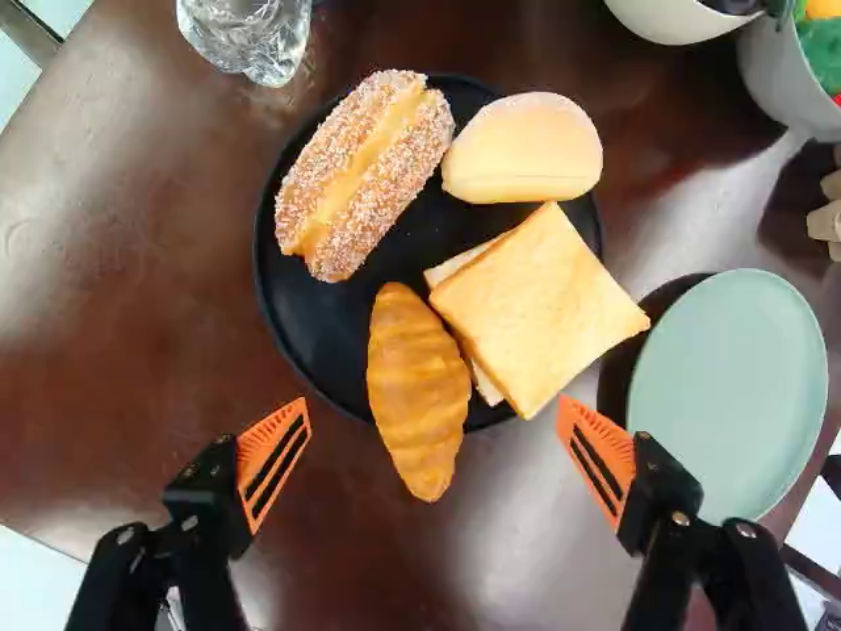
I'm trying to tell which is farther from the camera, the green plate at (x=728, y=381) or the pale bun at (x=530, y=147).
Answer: The green plate
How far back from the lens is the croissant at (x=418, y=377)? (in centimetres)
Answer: Roughly 18.5 centimetres
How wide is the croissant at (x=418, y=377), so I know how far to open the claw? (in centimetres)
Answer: Roughly 6.4 centimetres
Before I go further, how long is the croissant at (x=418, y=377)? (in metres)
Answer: Roughly 0.128 metres
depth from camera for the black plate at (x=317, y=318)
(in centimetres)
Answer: Roughly 21.5 centimetres
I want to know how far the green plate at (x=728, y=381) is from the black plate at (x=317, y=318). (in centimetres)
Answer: Roughly 37.6 centimetres
